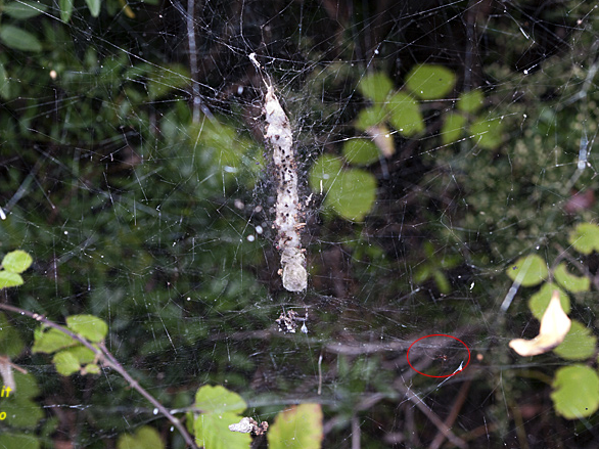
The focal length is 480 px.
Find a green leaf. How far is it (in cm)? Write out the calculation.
Position in the image: (577, 392)
Endpoints: (573, 417), (580, 364)
Apparent span = sqrt((580 - 573)^2 + (417 - 364)^2) = 53 px
True span: about 2.5 cm
Distance from the camera = focal length * true span / apparent span = 480 * 2.5 / 53 = 22.6 cm
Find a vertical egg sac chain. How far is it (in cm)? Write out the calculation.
Position in the image: (283, 187)
Endpoints: (252, 52), (297, 292)
Apparent span = sqrt((297 - 252)^2 + (292 - 52)^2) = 244 px
True span: about 10.9 cm
Distance from the camera = focal length * true span / apparent span = 480 * 10.9 / 244 = 21.4 cm
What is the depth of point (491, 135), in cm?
21.1
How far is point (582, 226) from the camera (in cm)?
21.7
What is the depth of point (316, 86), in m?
0.207
